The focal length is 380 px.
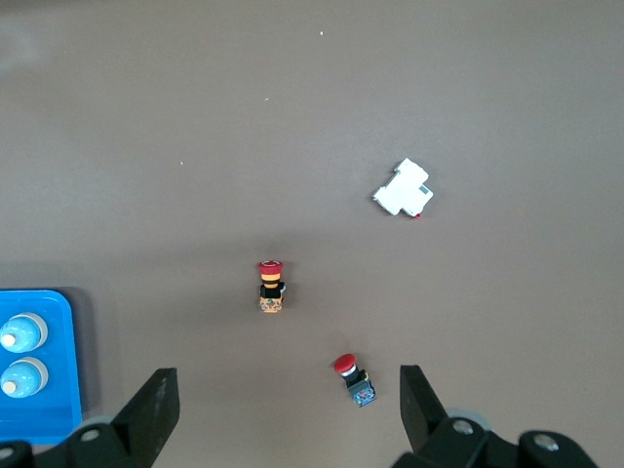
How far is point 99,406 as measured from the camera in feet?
2.12

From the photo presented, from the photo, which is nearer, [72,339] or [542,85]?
[542,85]

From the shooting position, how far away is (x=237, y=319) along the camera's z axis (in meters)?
0.62

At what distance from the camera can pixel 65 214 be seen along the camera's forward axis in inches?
24.10

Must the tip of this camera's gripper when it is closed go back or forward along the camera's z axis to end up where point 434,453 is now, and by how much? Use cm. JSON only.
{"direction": "back", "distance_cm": 7.2}

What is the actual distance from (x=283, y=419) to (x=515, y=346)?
0.40m

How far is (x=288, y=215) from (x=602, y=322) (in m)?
0.53

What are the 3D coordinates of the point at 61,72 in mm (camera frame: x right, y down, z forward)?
(-398, -257, 589)

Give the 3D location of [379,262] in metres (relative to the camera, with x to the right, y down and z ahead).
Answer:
(0.104, 0.043, 0.599)

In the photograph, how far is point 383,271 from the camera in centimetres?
60.0

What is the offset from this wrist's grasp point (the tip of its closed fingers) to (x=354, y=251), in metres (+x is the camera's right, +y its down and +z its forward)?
(0.074, -0.035, 0.435)

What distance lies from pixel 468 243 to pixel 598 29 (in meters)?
0.36

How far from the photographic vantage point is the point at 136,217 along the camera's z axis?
0.61 m

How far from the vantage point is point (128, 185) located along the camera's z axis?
0.60 metres

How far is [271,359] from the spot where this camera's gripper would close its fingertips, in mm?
486

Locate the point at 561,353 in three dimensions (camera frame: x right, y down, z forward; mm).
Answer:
(398, 190, 602)

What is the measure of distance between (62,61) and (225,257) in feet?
1.31

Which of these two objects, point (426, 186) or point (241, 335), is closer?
point (426, 186)

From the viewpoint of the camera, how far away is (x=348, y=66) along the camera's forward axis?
570 millimetres

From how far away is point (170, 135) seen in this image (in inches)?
23.31

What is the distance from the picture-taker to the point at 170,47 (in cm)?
57.8

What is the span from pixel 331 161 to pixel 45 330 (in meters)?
0.55

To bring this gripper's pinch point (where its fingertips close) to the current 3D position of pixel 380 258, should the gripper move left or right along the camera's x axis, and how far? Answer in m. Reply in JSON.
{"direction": "right", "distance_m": 0.116}

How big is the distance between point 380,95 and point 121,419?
0.56 m
